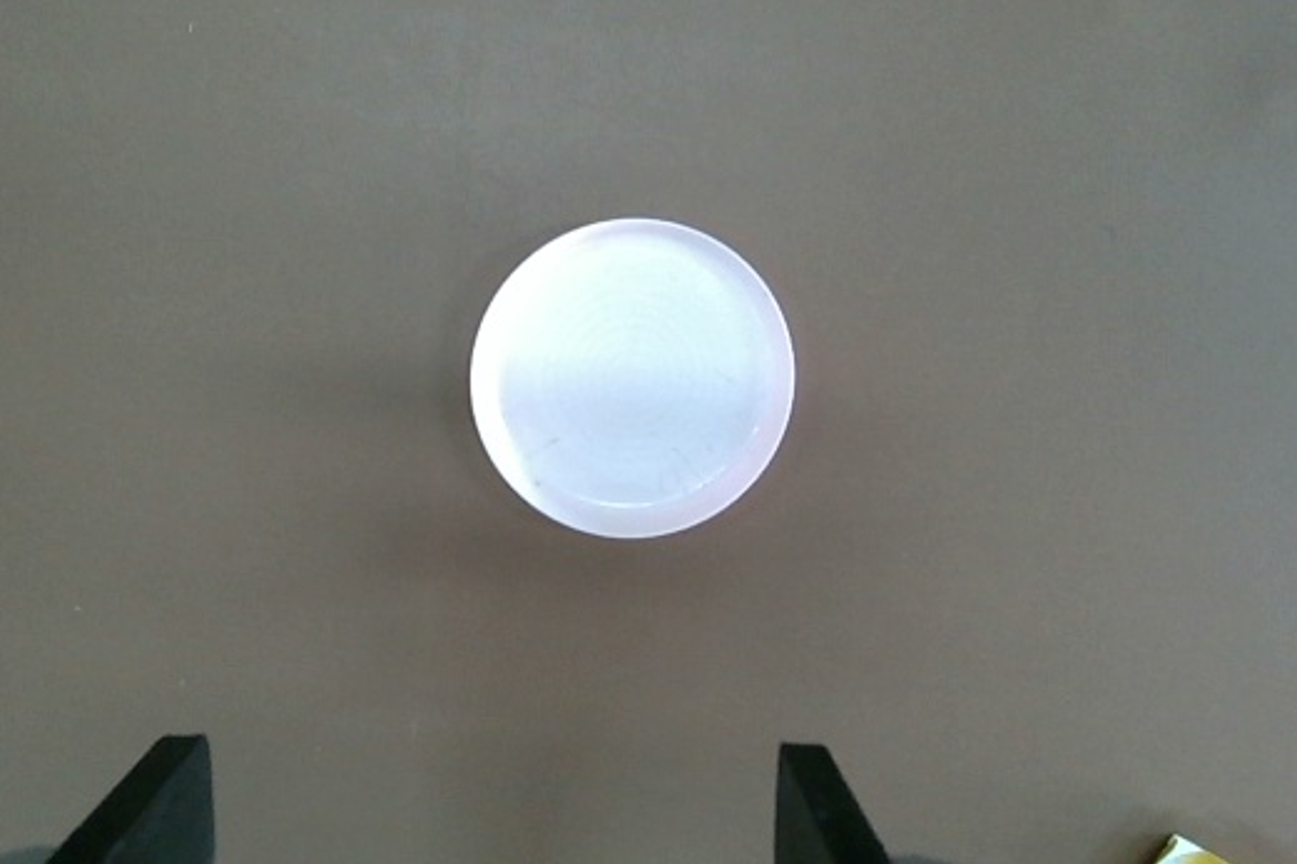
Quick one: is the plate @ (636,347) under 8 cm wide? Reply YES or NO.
NO
